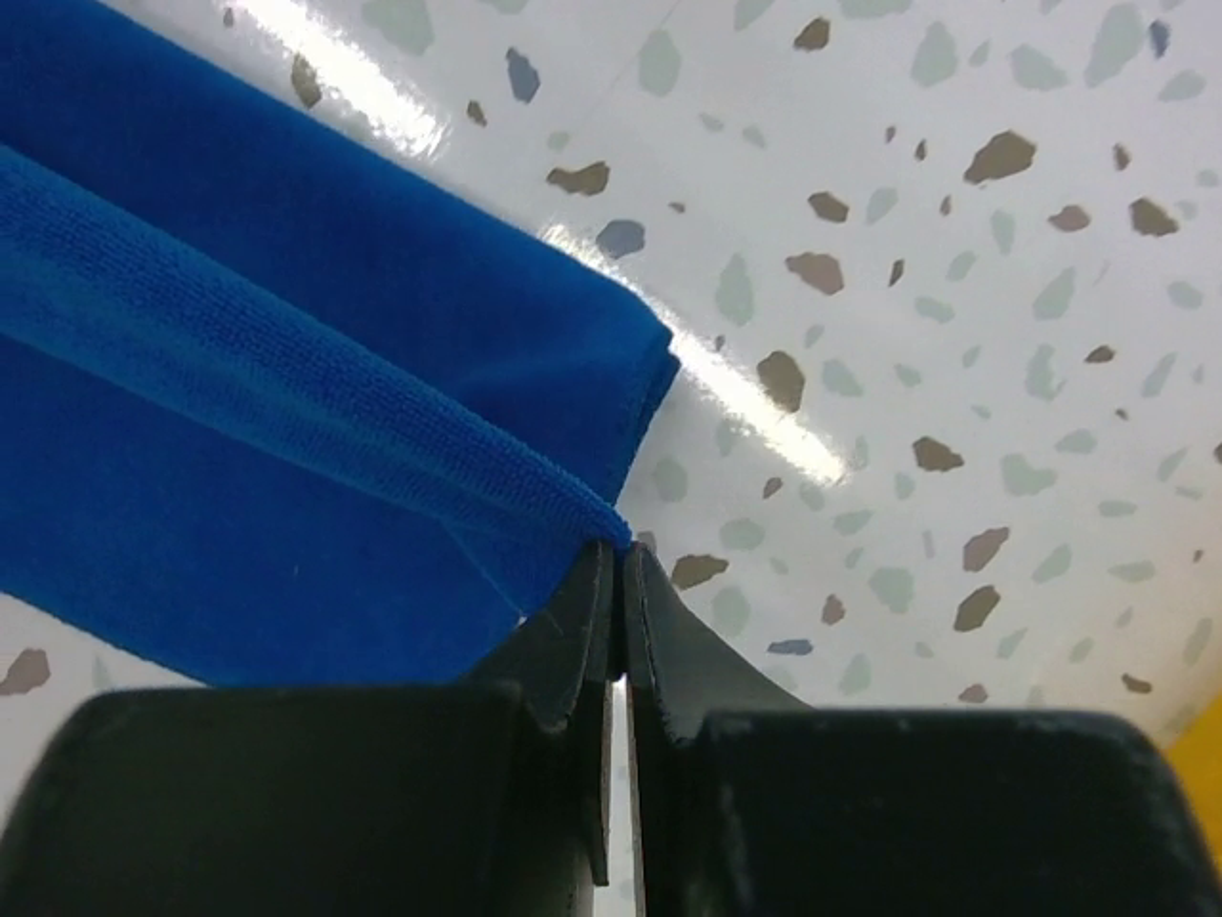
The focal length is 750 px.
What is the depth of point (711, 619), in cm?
26.7
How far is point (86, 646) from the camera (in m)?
0.249
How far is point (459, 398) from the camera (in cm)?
23.2
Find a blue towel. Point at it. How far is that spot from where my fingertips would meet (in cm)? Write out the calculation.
Where the fingertips would meet: pixel (619, 560), depth: about 14.9 cm
Blue towel: pixel (325, 419), depth: about 14.6 cm
Ahead = object depth - fingertip depth = 14.6 - 14.9 = -0.3 cm
Right of the fingertips: about -5.7 cm
Down from the fingertips: about -2.8 cm
Total distance = sqrt(ahead^2 + right^2 + down^2) = sqrt((-0.3)^2 + (-5.7)^2 + (-2.8)^2) = 6.4 cm
